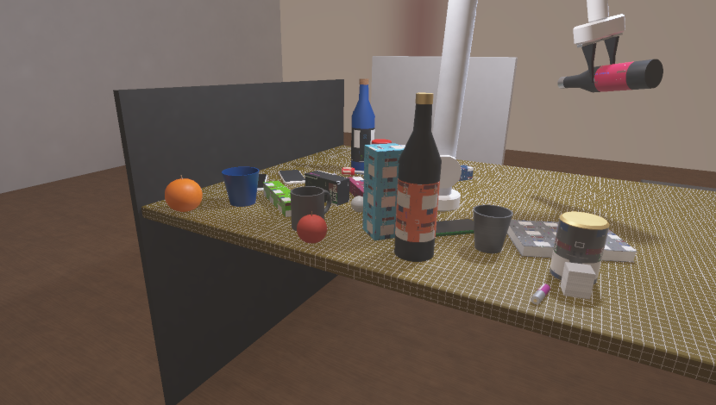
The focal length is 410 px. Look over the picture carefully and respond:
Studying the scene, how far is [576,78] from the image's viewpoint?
1.023 metres

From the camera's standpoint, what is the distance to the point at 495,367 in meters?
1.420

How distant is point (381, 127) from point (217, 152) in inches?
57.24

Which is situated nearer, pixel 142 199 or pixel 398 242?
pixel 398 242

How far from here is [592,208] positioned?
3.541 ft

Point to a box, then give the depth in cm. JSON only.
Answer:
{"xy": [329, 184], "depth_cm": 105.4}

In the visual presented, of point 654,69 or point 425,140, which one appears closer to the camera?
point 425,140

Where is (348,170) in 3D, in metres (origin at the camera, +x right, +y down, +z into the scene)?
(-0.032, -0.104, 1.332)

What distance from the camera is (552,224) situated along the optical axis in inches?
35.45

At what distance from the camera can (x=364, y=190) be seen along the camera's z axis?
0.878 meters

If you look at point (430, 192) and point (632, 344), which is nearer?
point (632, 344)

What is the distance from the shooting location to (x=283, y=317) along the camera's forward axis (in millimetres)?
1660

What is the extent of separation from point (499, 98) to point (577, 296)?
1.688 m

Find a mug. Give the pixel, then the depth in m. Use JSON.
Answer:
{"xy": [308, 202], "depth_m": 0.866}

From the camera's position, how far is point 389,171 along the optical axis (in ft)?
2.678

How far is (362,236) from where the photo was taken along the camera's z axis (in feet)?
2.869

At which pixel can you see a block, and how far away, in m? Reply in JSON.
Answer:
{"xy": [577, 280], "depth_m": 0.651}

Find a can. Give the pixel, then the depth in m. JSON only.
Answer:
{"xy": [579, 242], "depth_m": 0.667}

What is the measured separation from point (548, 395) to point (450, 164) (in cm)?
85.2

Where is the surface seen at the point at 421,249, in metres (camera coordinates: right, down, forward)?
(0.116, 0.086, 0.760)

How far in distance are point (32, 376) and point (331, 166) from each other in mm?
1193
